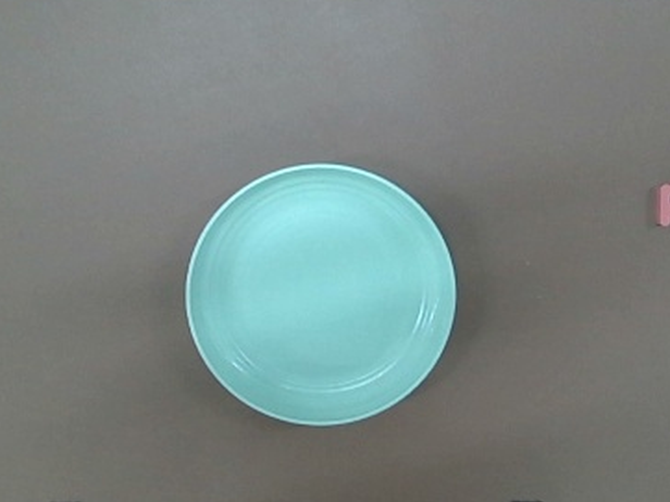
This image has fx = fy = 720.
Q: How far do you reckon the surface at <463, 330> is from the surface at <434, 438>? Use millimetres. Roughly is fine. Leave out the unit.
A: 92
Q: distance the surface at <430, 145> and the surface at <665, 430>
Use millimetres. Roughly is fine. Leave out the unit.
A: 305
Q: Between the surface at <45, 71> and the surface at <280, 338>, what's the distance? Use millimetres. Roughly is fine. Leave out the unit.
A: 260
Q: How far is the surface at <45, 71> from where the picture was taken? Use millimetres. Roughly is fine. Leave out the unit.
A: 517
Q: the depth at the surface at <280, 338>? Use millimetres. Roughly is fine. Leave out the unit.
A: 554
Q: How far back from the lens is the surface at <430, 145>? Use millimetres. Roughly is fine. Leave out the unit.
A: 533
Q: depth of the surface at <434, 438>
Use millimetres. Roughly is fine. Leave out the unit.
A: 578
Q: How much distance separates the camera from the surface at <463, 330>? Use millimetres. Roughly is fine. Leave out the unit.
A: 561
